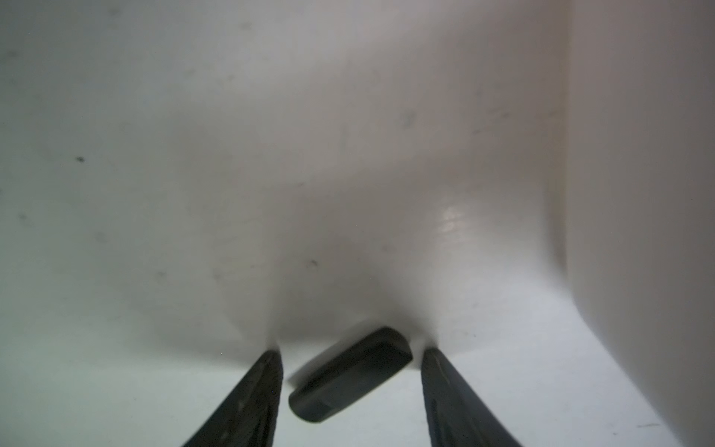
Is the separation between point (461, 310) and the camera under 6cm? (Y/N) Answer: N
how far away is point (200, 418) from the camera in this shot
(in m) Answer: 0.112m
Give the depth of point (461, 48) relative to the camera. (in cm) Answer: 4.9cm
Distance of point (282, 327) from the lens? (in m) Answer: 0.086m
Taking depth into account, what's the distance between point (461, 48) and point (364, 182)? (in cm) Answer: 3.2cm
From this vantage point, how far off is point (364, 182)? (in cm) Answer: 6.2cm
